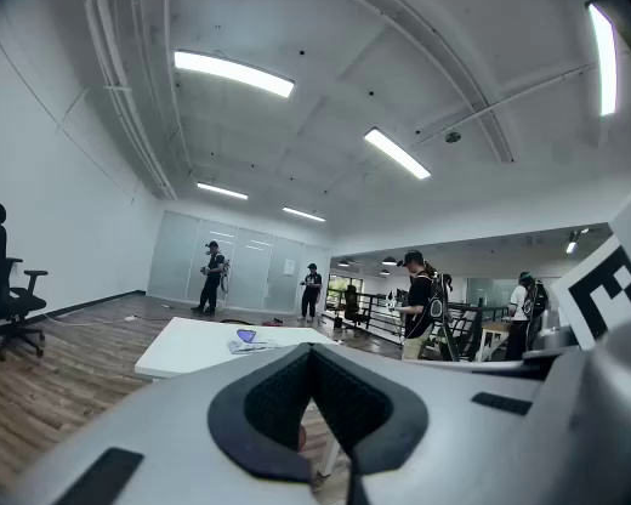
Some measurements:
camera depth of the pack located at <245, 340>: 2.4 feet
